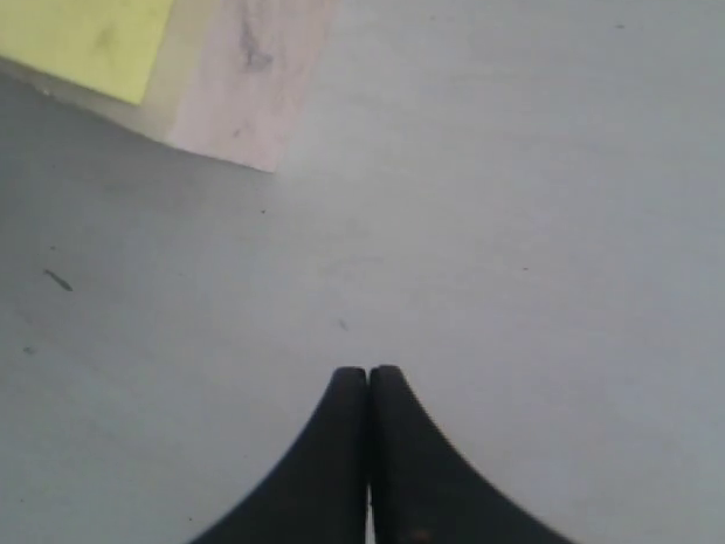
<question>Find which of the surface at column 278, row 262 and the surface at column 467, row 534 lies farther from the camera. Reply in plain English.</question>
<answer>Between the surface at column 278, row 262 and the surface at column 467, row 534, the greater distance from the camera belongs to the surface at column 278, row 262.</answer>
<question>Depth estimate for the surface at column 201, row 349, please. Reply in plain English.</question>
<answer>The depth at the surface at column 201, row 349 is 0.223m.</answer>
<question>How far into the scene is the surface at column 146, row 428, counting from the camera? Reply in plain English.</question>
<answer>Measured from the camera, the surface at column 146, row 428 is 0.230m away.</answer>
<question>Estimate the camera's range to the surface at column 14, row 441. Reply in plain English.</question>
<answer>The distance between the camera and the surface at column 14, row 441 comes out to 0.242m.</answer>
